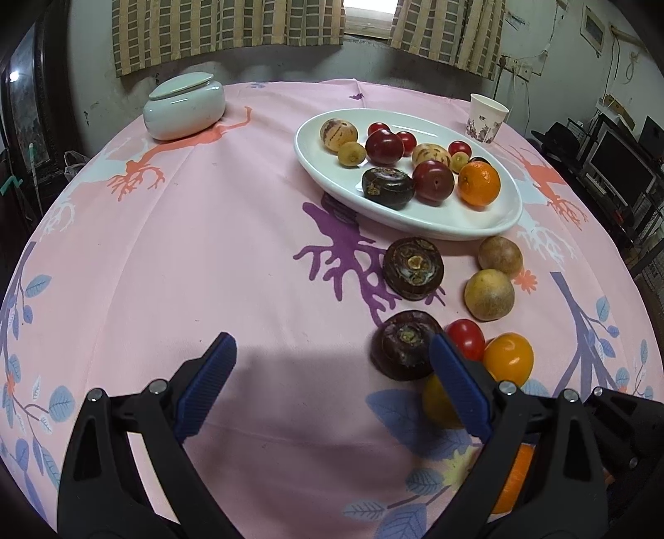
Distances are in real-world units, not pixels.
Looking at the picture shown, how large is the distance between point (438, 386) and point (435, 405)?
0.033 feet

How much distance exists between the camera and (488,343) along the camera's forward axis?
0.490 ft

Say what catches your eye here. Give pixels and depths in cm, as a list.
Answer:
- dark purple flattened fruit (405, 350): 12.8 cm

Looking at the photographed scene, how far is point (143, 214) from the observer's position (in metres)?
0.192

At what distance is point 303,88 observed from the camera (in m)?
0.433

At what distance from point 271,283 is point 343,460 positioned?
118 millimetres

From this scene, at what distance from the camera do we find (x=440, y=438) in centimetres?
11.1

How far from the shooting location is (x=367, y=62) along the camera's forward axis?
2.500 ft

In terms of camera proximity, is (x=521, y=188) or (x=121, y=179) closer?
(x=121, y=179)

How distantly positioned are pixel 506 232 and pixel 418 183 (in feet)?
0.378

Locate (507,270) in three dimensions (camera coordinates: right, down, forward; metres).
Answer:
(0.136, 0.005, 0.165)

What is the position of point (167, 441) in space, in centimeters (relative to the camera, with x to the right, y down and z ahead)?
(-4.3, 4.7, 4.4)

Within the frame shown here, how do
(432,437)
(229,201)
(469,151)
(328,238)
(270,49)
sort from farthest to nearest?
(270,49)
(469,151)
(229,201)
(328,238)
(432,437)

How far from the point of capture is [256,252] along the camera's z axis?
0.584ft

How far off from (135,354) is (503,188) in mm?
378

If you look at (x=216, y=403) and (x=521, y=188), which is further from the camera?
(x=521, y=188)

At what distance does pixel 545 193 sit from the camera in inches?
11.10

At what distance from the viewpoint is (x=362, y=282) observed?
0.169 metres
